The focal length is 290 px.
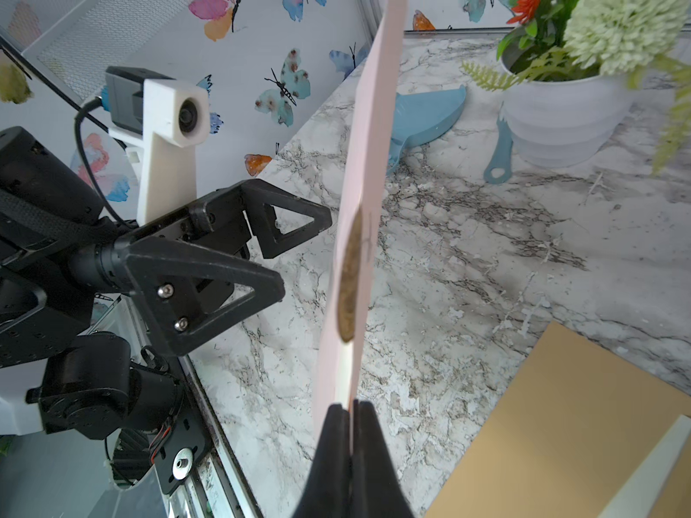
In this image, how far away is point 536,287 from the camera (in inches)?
11.42

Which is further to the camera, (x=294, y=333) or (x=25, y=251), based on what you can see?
(x=294, y=333)

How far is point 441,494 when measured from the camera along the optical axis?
244mm

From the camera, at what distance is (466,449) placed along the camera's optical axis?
0.252 metres

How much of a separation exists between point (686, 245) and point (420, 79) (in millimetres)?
435

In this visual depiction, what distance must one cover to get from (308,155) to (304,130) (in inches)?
3.40

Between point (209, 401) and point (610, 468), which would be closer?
point (610, 468)

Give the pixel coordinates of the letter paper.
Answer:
(343, 372)

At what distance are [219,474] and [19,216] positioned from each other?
304mm

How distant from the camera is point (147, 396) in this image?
34.7 centimetres

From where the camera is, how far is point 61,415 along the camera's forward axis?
0.272 m

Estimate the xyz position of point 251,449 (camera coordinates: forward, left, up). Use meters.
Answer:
(0.327, 0.107, -0.200)

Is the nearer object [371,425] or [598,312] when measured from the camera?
[371,425]

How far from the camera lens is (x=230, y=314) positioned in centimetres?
15.5

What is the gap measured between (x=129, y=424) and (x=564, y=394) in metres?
0.447

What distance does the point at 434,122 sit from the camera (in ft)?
1.462

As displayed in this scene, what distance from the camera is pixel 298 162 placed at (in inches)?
21.93

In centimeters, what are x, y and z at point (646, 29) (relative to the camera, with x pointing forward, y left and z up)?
(19.1, -19.8, 14.1)
